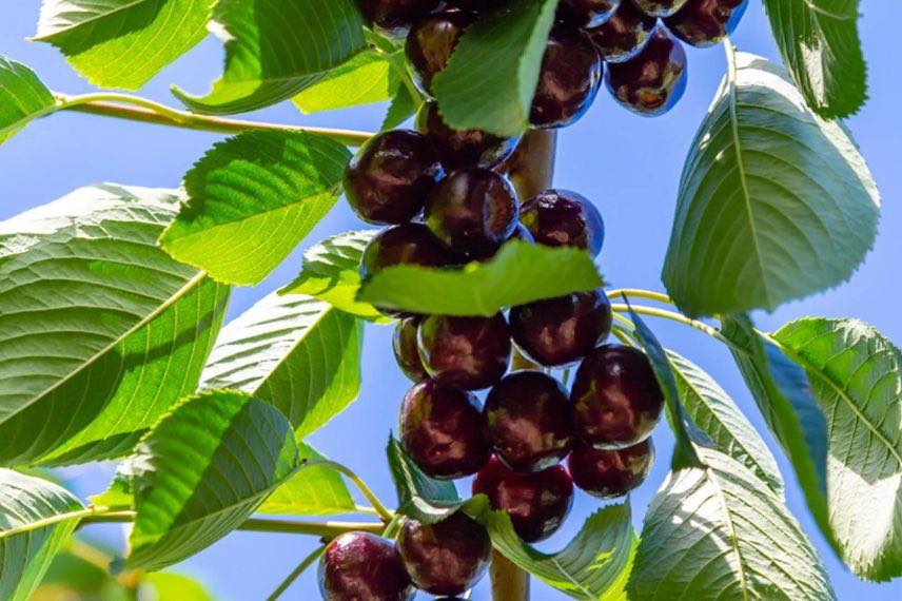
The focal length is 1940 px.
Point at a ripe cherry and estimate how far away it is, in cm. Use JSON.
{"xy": [463, 141], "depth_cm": 46.8}
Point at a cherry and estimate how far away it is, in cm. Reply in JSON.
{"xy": [615, 398], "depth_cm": 45.7}
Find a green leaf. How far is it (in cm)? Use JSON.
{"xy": [766, 201], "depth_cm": 47.3}
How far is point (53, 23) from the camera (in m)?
0.537
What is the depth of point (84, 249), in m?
0.559
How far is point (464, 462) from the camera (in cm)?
47.7
